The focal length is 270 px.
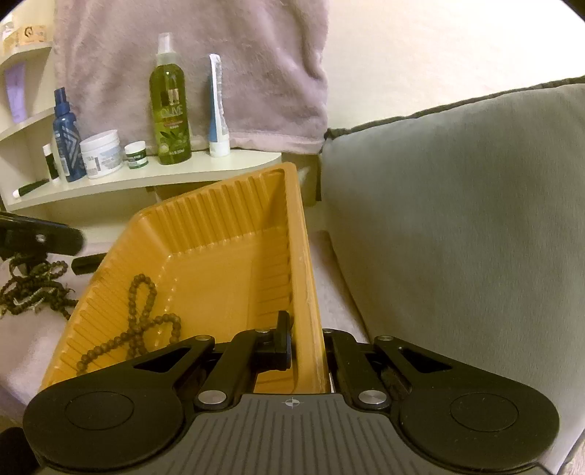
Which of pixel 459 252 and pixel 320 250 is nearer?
pixel 459 252

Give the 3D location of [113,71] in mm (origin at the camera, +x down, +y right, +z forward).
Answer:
(-254, -251, 259)

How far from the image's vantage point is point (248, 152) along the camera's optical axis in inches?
13.76

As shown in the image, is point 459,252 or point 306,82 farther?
point 306,82

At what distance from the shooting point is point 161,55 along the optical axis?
243 millimetres

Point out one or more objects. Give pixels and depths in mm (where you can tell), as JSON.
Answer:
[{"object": "yellow ribbed tray", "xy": [219, 211], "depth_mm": 264}, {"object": "white shelf", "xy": [153, 175], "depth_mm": 299}, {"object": "mauve towel", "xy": [222, 51], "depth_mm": 273}, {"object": "brown bead necklace", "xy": [141, 325]}, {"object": "green spray bottle", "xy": [169, 110], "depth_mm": 280}, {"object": "grey cushion", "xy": [456, 219], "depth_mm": 156}]

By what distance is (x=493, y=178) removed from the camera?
13.3 cm

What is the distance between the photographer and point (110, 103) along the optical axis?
11.41 inches

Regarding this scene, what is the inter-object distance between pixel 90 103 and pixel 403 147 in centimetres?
42.3

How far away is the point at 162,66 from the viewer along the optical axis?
250 millimetres

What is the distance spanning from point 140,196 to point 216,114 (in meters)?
0.208

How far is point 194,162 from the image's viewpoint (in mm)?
324

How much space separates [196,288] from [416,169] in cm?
21.4

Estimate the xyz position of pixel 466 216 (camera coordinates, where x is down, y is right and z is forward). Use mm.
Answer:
(-22, 114, 150)

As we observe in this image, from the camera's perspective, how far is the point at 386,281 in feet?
0.689

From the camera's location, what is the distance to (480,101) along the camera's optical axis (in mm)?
152
